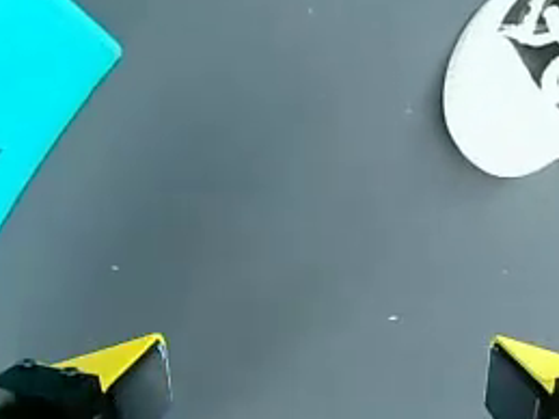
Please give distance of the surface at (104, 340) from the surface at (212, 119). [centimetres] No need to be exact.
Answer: 16
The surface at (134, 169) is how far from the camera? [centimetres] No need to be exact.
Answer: 28
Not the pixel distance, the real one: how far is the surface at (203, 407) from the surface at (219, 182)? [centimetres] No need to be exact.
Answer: 15
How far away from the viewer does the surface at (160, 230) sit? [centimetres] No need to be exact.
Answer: 28
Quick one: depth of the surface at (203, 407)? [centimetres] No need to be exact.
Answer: 29
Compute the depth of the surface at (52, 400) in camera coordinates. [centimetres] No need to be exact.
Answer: 7
